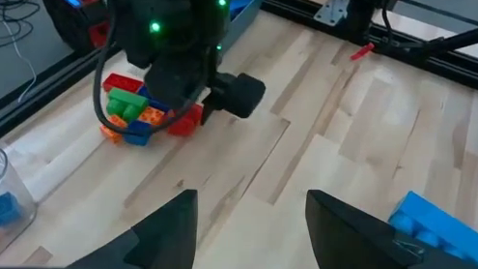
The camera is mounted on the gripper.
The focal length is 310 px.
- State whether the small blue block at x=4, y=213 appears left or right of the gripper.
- Left
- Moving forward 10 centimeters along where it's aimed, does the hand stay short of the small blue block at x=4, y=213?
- Yes
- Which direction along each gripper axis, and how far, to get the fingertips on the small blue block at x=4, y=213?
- Left: 28.0 centimeters, down: 14.9 centimeters, forward: 23.0 centimeters
